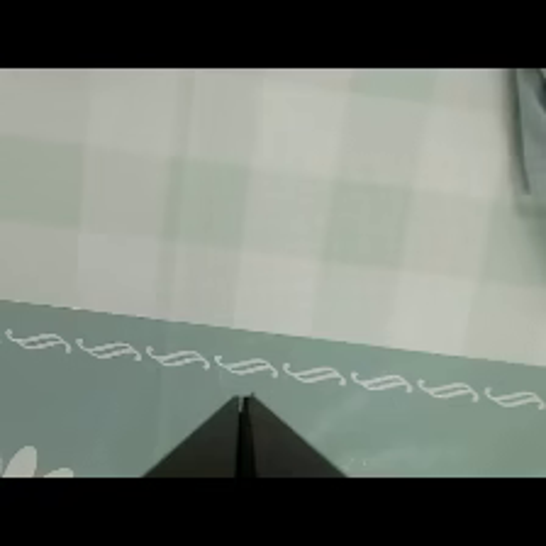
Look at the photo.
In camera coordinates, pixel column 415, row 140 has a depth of 276 millimeters.
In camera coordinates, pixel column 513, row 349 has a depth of 299 millimeters.
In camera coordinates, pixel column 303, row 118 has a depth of 272 millimeters.
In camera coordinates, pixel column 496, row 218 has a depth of 285 millimeters.
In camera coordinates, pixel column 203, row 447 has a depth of 148 millimeters.
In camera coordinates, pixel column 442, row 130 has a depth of 275 millimeters.
